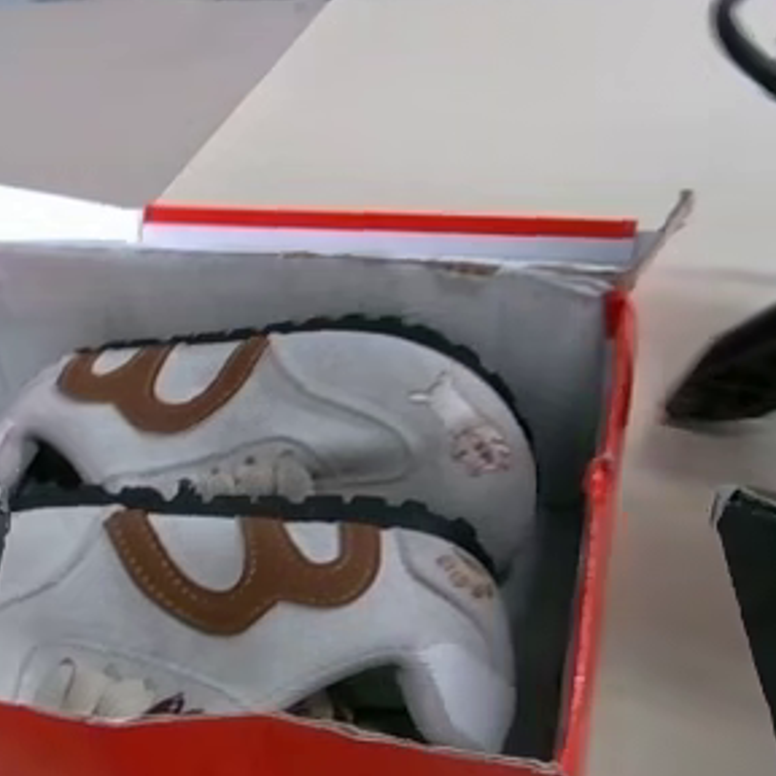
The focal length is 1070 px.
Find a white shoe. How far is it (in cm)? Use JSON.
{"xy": [273, 413], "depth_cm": 27.0}
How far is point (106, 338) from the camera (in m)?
0.32
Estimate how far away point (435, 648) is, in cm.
21.7
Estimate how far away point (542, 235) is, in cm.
28.9
